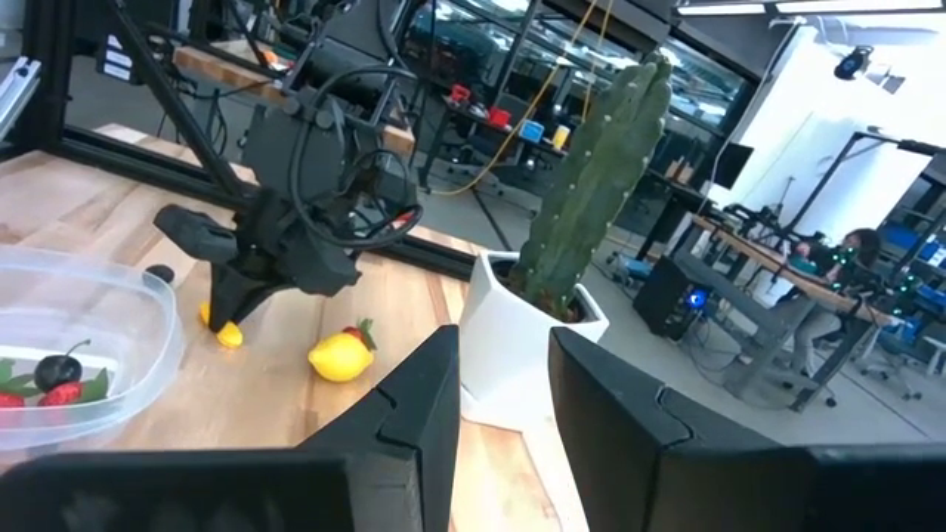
Project the fingertip-to-yellow lemon seen at (x=340, y=356) vector onto the approach axis: how long is it? Reply in plain English.
27.6 cm in the pointing direction.
How far left/right must the TCP travel to sit in line with the yellow lemon seen at (x=340, y=356)? Reply in plain English.
Probably 12.7 cm to the left.
Horizontal and vertical move so the jaws point at the red strawberry seen at (x=64, y=393)? Reply in plain English.
Just 25.7 cm to the left and 12.0 cm down.
How far does the hand need to go straight ahead to be even with the red strawberry seen at (x=64, y=393)? Reply in plain English.
14.7 cm ahead.
What is the vertical displacement of the yellow lemon seen at (x=340, y=356) from the gripper axis in the gripper's own frame? Reply in plain English.
Just 17.2 cm down.
